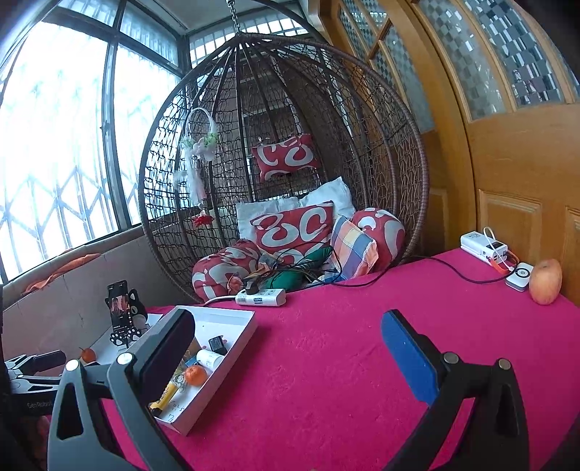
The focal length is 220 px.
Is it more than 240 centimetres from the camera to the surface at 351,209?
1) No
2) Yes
1) No
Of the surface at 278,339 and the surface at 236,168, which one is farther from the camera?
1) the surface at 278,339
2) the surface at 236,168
2) the surface at 236,168
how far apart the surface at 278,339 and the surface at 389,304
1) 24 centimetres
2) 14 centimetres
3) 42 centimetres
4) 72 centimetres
1) 24 centimetres
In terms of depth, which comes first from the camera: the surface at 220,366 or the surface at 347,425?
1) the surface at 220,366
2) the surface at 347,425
2) the surface at 347,425
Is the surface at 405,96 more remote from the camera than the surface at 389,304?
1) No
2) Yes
2) Yes
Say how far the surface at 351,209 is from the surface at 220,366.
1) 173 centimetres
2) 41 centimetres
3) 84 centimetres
3) 84 centimetres
